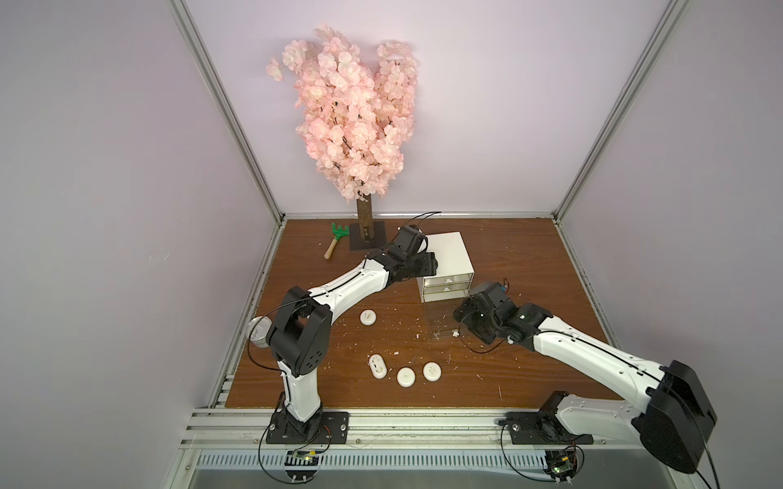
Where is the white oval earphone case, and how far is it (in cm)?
(378, 366), 83.0 cm
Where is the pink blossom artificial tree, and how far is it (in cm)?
(356, 121), 66.6 cm
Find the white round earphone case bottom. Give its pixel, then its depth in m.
(406, 376), 0.812 m
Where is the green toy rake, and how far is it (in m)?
(338, 232), 1.186 m
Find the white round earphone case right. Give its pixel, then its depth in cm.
(432, 369), 82.0 cm
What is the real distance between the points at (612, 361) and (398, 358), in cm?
54.5
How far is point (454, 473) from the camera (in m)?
0.694
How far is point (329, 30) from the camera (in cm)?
75.5
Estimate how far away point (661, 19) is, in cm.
73.9
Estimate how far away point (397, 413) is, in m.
0.783
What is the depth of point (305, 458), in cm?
73.0
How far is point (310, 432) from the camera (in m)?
0.663
